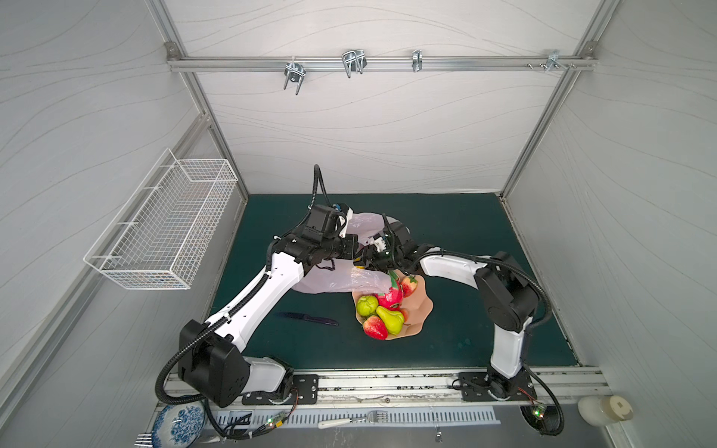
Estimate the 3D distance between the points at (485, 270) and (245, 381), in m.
0.477
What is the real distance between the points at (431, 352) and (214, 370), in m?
0.625
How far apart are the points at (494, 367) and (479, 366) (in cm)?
15.1
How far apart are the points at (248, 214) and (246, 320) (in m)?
0.855
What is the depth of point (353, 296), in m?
0.864
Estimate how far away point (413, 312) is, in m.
0.873
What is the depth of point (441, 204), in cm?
123.1
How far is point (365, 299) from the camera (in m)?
0.833
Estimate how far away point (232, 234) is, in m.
1.164
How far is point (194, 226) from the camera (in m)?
0.620
